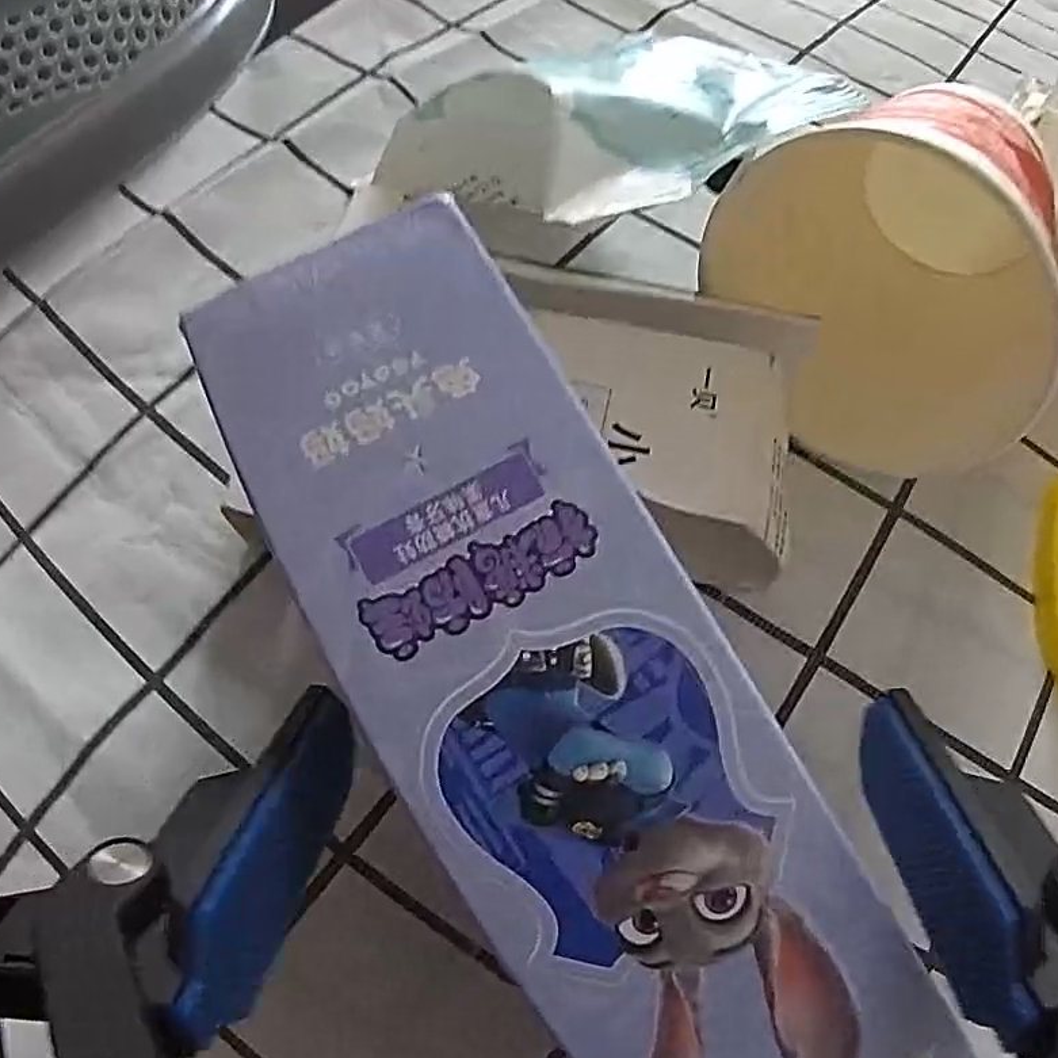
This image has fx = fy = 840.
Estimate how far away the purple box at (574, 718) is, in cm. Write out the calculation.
Physical size ≈ 4.2 cm
Opposite edges: (414, 817), (718, 630)
Size in the image = √((718 − 414)² + (817 − 630)²) = 357 px
Depth = focal length × physical size ÷ size in the image = 840 × 4.2 ÷ 357 = 9.9 cm
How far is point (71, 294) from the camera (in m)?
0.167
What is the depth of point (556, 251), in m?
0.194
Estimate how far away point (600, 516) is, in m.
0.100
